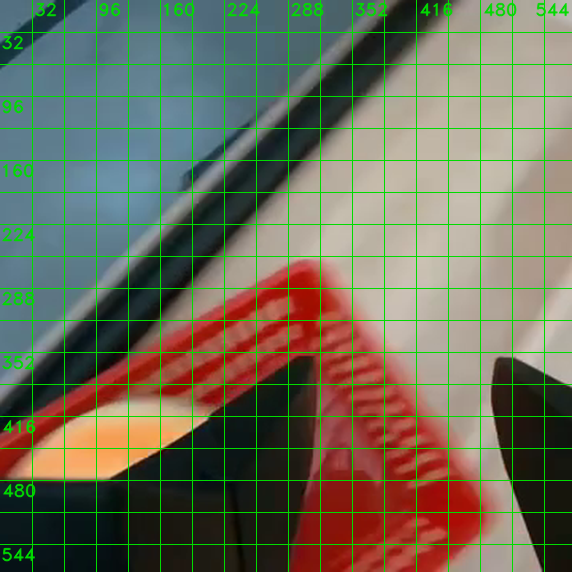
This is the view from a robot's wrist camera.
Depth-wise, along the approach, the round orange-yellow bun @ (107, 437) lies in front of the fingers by 4 centimetres.
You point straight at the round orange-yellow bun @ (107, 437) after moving 9 centimetres left and 5 centimetres down.
